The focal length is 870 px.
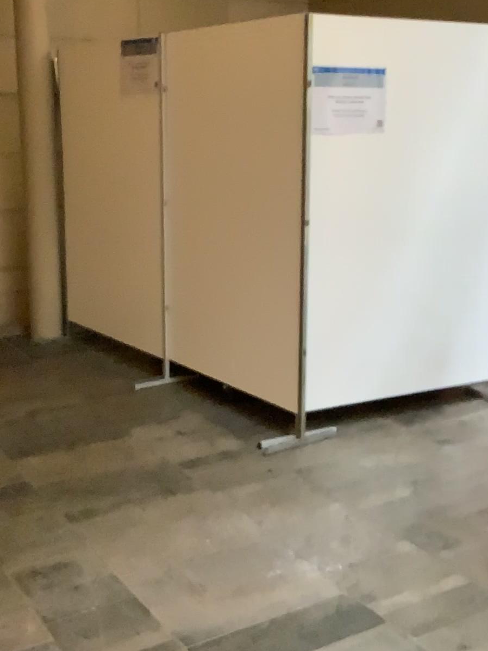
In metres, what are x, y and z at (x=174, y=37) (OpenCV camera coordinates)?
(-0.37, -1.52, 4.55)

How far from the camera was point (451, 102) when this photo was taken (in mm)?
4193

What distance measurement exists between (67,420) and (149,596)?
1.72 metres

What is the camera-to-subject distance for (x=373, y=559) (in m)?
3.06

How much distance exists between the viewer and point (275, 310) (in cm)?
413

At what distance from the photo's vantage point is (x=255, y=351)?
169 inches

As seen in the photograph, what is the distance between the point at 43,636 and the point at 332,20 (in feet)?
9.16

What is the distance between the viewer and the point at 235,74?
4167 mm

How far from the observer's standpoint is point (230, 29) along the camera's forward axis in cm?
412

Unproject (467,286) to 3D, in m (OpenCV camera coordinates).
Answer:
(1.14, -0.20, 4.46)

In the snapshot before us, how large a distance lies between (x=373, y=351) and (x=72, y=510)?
168cm

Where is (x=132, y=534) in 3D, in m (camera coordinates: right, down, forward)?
(-0.40, 0.76, 3.21)

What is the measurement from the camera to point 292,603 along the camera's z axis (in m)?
2.78

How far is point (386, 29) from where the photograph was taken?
3953 mm

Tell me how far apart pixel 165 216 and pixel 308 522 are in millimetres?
2137

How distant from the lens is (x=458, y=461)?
12.8 feet

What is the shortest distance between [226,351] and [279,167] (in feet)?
3.44
